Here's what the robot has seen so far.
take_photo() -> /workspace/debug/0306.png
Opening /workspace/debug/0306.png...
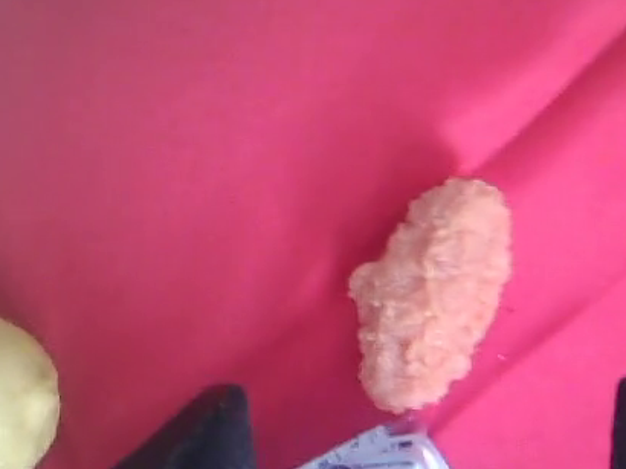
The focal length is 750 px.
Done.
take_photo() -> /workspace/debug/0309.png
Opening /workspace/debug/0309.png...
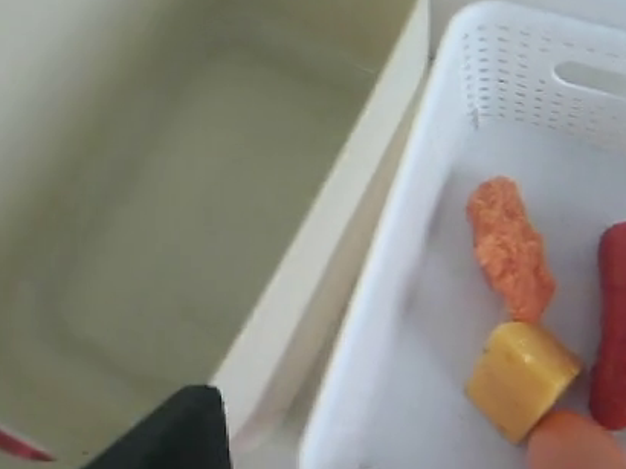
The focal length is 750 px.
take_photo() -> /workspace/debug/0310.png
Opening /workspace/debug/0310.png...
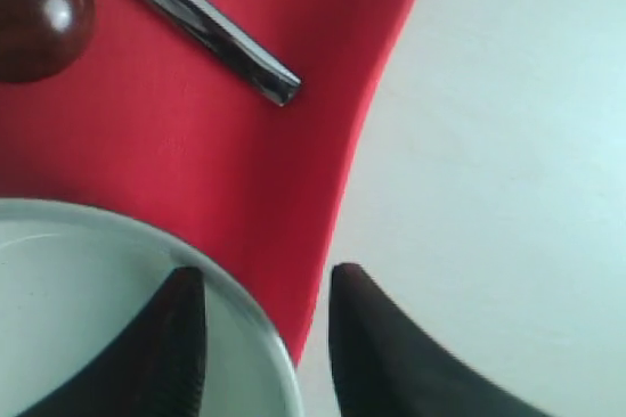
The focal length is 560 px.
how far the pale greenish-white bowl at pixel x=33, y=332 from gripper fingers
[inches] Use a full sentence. The Euclidean distance from the gripper fingertips to the pale greenish-white bowl at pixel x=33, y=332 is 3.3 inches.
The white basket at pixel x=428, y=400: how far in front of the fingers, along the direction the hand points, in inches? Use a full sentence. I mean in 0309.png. The forward distance from the fingertips along the gripper's pointing direction to the white basket at pixel x=428, y=400 is 7.7 inches.
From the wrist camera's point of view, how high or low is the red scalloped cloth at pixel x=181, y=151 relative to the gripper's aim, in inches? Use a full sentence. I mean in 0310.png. In the end effector frame, the vertical misalignment between the approach axis and the red scalloped cloth at pixel x=181, y=151 is 0.6 inches up.
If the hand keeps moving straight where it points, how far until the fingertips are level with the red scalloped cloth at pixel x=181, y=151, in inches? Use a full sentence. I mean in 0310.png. Counting only the direction the gripper points, the red scalloped cloth at pixel x=181, y=151 is ahead of the jaw tips by 2.1 inches.
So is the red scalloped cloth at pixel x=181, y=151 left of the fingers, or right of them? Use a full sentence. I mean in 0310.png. Compared with the jaws, the red scalloped cloth at pixel x=181, y=151 is off to the left.
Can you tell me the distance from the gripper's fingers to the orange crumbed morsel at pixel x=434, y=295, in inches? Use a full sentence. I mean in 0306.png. From the end effector fingertips to the orange crumbed morsel at pixel x=434, y=295 it is 3.7 inches.
